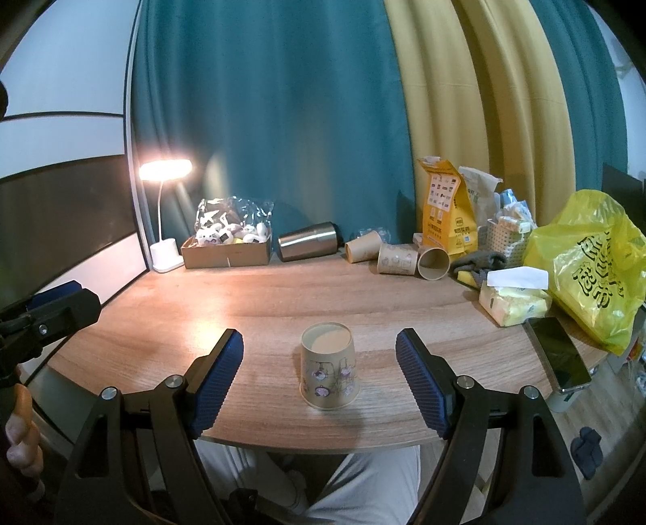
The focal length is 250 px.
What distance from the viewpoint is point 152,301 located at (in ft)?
1.568

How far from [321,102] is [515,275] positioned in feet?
2.021

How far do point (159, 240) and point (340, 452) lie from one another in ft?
2.510

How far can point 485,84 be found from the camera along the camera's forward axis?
18.62 inches

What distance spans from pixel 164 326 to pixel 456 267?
1.994ft

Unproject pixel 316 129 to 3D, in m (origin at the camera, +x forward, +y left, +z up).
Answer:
(0.612, 0.010, 0.372)

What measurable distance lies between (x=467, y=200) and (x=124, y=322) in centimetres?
78.8

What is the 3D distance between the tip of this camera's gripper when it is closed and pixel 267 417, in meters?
0.182

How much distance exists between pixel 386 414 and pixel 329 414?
6.4cm

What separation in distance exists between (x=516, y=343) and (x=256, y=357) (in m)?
0.395

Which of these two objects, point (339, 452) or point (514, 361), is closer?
point (339, 452)

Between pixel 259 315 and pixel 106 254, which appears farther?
pixel 106 254

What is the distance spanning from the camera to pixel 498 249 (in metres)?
0.457

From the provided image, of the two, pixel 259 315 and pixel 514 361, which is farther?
pixel 259 315

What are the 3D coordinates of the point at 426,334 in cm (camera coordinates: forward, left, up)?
(34.7, -16.3, -10.6)

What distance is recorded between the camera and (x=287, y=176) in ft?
2.210

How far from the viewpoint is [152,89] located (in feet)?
1.538

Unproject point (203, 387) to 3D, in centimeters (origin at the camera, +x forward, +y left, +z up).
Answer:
(6.8, 3.8, -4.0)

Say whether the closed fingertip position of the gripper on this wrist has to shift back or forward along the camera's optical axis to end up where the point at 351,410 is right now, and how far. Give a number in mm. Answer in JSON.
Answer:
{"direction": "forward", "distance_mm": 113}

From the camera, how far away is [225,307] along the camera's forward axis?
462 millimetres

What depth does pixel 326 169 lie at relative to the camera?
0.662 meters

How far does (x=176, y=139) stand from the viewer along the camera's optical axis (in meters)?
0.587

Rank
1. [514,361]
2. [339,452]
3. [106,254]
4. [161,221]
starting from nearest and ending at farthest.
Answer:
1. [339,452]
2. [514,361]
3. [106,254]
4. [161,221]

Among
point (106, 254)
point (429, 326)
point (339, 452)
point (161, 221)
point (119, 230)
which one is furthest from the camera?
point (161, 221)

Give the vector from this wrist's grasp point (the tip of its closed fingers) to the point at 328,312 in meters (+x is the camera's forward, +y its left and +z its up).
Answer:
(0.303, -0.012, -0.046)

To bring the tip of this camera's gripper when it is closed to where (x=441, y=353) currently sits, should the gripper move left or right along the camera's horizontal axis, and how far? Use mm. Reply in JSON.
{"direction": "right", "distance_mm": 169}

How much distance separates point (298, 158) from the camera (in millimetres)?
650
